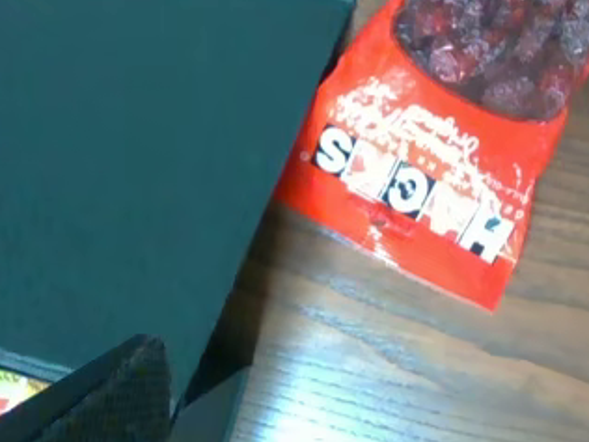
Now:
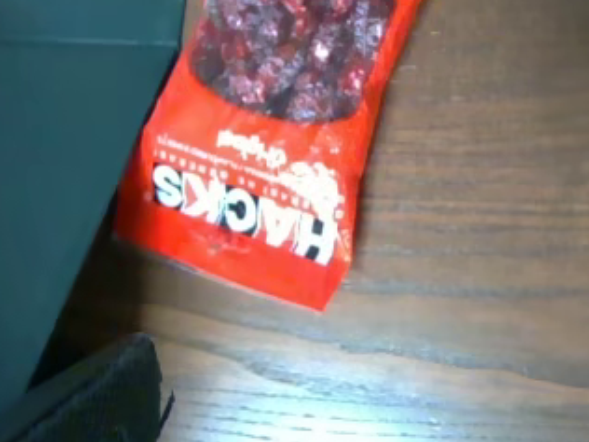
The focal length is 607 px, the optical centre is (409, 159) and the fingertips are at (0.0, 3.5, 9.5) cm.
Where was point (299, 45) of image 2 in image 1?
[506, 33]
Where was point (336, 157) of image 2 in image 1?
[527, 156]
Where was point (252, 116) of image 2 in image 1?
[449, 97]
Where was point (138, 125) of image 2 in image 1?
[316, 81]
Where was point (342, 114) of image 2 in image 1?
[542, 114]
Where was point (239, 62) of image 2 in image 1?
[442, 37]
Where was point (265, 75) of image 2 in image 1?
[469, 57]
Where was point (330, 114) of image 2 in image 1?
[530, 111]
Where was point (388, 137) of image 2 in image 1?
[565, 144]
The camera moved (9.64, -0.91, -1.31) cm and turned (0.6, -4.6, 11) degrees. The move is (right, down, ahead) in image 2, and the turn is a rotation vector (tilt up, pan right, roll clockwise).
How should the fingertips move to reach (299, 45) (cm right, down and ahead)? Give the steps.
In image 1: (506, 33)
Lens distortion: small
Without the rotation = (506, 33) rotated by (-0.6, 4.6, -11) degrees = (530, 17)
Shift in x = 530 - 299 = 231 px
Pixels from centre = 530 - 409 = 121 px
Depth = (focal length · move right - pixels from centre · move ahead) / shift = (607 · 9.64 - 121 · (-1.31)) / 231 = (5851.48 - (-158.51)) / 231 = 6009.99 / 231 = 26.0 cm
Right of the camera = (x - centre x) · depth / focal length = (299 - 409) · 26.0 / 607 = -4.7 cm
Down from the camera = (y - centre y) · depth / focal length = (45 - 159) · 26.0 / 607 = -4.9 cm
Offset = (right, down, depth) - fingertips = (-4.7, -4.9, 26.0) - (0.0, 3.5, 9.5) = (-4.7, -8.4, 16.5) cm
Would closing now pinch that exact spot? no
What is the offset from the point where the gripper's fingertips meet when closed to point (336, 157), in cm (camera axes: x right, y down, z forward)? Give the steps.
In image 1: (527, 156)
Lens distortion: small
Without the rotation = (527, 156) rotated by (-0.6, 4.6, -11) degrees = (576, 135)
Shift in x = 576 - 336 = 240 px
Pixels from centre = 576 - 409 = 167 px
Depth = (focal length · move right - pixels from centre · move ahead) / shift = (607 · 9.64 - 167 · (-1.31)) / 240 = (5851.48 - (-218.77)) / 240 = 6070.25 / 240 = 25.3 cm
Right of the camera = (x - centre x) · depth / focal length = (336 - 409) · 25.3 / 607 = -3.0 cm
Down from the camera = (y - centre y) · depth / focal length = (157 - 159) · 25.3 / 607 = -0.1 cm
Offset = (right, down, depth) - fingertips = (-3.0, -0.1, 25.3) - (0.0, 3.5, 9.5) = (-3.0, -3.6, 15.8) cm
Would closing now pinch that exact spot? no
